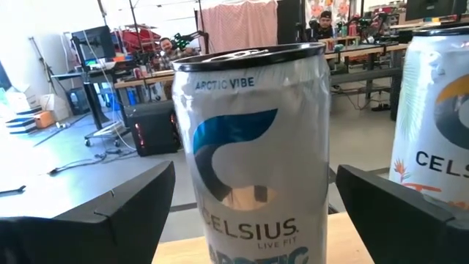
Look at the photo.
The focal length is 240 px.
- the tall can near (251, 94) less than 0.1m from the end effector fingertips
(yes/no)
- yes
